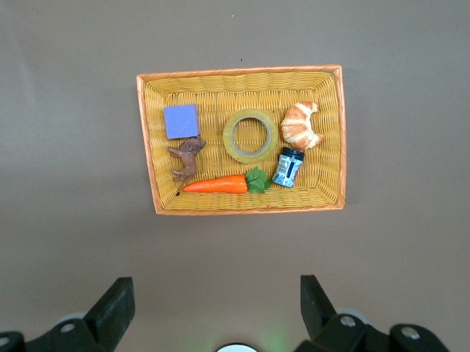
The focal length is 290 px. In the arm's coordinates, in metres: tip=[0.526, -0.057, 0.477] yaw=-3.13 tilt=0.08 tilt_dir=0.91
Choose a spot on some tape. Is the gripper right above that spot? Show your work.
Tape: pixel (244, 157)
Going straight down, the gripper lands at: (240, 166)
Offset right in the picture ~ 0.009 m
Offset up in the picture ~ 0.024 m
Picture right, in the arm's axes = (cos(yaw), sin(yaw)) = (cos(-3.13), sin(-3.13)) = (-1.000, -0.012)
Picture up, in the arm's axes = (-sin(yaw), cos(yaw)) = (0.012, -1.000)
Move = offset right * picture right + offset up * picture up = 0.009 * (-1.000, -0.012) + 0.024 * (0.012, -1.000) = (-0.009, -0.024) m
Goal = tip + move = (0.526, -0.057) + (-0.009, -0.024) = (0.517, -0.081) m
Distance to move = sqrt((-0.009)**2 + (-0.024)**2) = 0.026 m
Lined up (within 0.02 m)? 0.026 >= 0.02, so no
